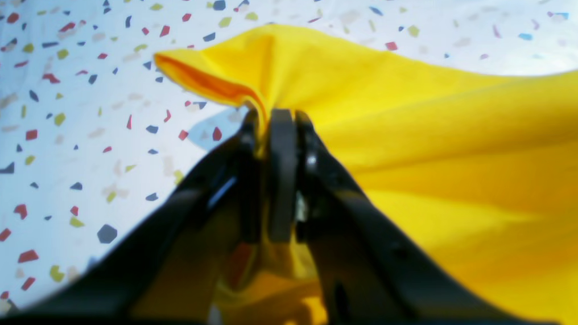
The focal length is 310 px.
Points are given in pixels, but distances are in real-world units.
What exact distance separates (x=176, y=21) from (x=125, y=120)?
0.357ft

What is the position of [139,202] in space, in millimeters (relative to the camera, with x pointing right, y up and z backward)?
(-112, -30, -226)

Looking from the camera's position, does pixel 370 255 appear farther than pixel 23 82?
No

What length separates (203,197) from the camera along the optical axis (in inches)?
3.06

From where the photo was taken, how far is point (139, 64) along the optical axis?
10.66 inches

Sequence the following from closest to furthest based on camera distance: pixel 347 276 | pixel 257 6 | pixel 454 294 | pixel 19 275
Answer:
pixel 454 294 → pixel 347 276 → pixel 19 275 → pixel 257 6

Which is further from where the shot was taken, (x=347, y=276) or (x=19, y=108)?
(x=19, y=108)

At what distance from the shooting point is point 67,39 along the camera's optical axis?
28.8 cm

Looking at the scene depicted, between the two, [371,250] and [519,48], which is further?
[519,48]

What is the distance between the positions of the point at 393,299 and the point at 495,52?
0.883ft

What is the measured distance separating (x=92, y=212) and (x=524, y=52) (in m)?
0.358

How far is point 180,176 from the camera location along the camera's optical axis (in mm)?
232

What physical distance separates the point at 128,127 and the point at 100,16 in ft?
0.451

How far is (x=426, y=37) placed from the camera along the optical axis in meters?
0.260

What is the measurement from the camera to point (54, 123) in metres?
0.255

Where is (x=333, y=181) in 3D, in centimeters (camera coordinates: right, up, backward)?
(1.2, -0.5, -8.6)

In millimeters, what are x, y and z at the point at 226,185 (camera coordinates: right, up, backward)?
(-18, -6, -86)

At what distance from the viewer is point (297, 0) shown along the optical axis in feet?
0.932

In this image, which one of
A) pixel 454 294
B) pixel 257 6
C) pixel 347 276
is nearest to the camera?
pixel 454 294

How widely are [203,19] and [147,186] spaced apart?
165 millimetres

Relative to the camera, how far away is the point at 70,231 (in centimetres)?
22.2

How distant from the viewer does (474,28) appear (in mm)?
260

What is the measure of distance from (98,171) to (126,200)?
36 mm
